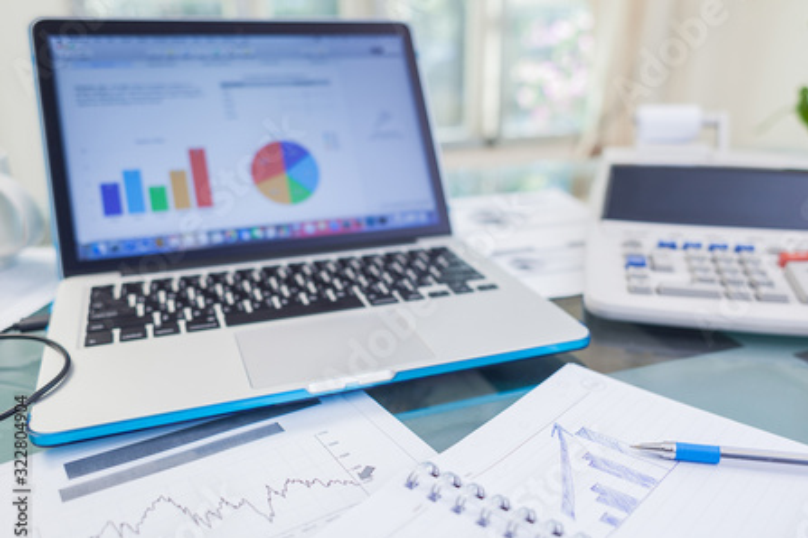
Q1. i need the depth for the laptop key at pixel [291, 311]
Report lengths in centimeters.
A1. 56.2

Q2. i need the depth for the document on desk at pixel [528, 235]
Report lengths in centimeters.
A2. 76.5

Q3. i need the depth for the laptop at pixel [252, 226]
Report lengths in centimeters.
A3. 63.9

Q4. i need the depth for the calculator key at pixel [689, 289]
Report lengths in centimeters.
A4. 58.2

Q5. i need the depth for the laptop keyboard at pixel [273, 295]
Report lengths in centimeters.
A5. 57.9

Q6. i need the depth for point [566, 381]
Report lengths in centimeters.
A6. 52.1

